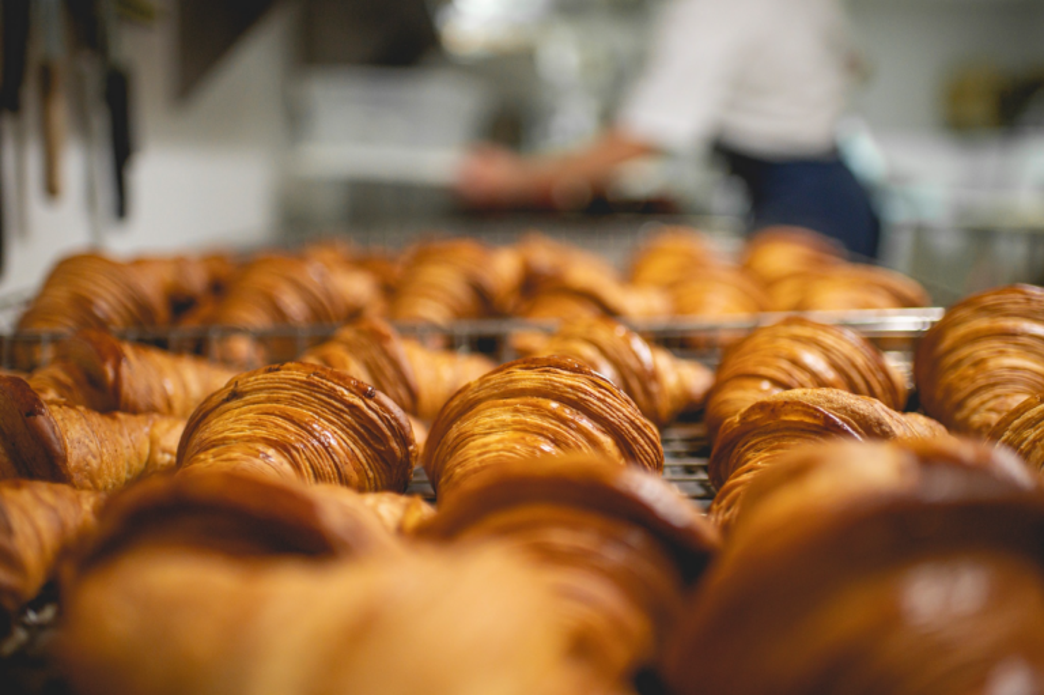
Could you estimate how far the spot at 865,586 is from the camera? -> That's 13 inches.
What's the distance to the spot at 1005,336 from the camera position? -> It's 18 inches away.
Which of the two, the spot at 86,363 or the croissant at pixel 239,520, is further from the camera? -> The spot at 86,363 is the more distant one.
